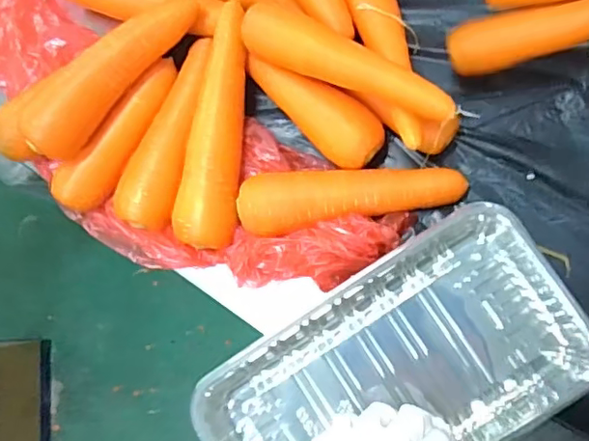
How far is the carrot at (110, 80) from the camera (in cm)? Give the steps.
Edge pixels: (181, 0), (39, 156)
Actual size ≈ 17.0 cm
Size in the image = √((181 - 39)² + (156 - 0)²) = 211 px
Focal length ≈ 590 px
Distance = focal length · actual size / size in the image = 590 · 17.0 / 211 = 47.5 cm
